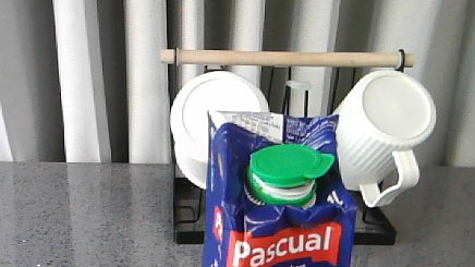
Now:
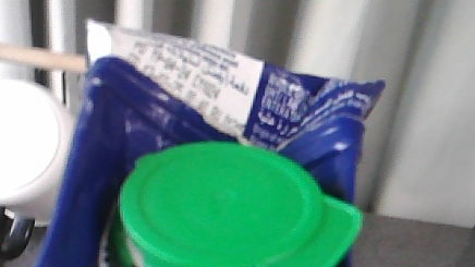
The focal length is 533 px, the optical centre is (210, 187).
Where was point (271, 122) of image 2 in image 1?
moved
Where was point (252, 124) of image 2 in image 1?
moved
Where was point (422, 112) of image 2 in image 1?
out of view
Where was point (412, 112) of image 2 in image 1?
out of view
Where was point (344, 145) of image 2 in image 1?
moved
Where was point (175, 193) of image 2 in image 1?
moved
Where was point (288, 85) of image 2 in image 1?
moved
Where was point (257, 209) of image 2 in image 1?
moved
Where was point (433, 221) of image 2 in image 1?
out of view
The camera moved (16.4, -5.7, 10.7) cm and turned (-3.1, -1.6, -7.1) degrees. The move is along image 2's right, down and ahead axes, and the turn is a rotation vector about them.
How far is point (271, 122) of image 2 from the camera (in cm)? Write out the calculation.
Same point in image 1: it moved, so can't triangulate
Depth by eye ≈ 9.3 cm
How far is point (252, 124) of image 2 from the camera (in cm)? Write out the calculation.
Same point in image 1: it moved, so can't triangulate
Depth by eye ≈ 9.2 cm
